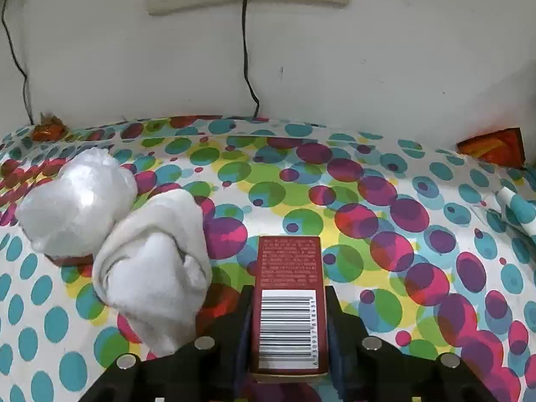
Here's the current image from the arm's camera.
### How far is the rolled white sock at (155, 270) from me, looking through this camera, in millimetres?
approx. 88 millimetres

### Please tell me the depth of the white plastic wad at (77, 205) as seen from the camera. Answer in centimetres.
approx. 8.8 centimetres

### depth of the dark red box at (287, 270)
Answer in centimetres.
approx. 10.7 centimetres

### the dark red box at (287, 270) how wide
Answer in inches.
approx. 1.1 inches

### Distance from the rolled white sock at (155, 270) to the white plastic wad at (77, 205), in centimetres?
approx. 4.9 centimetres

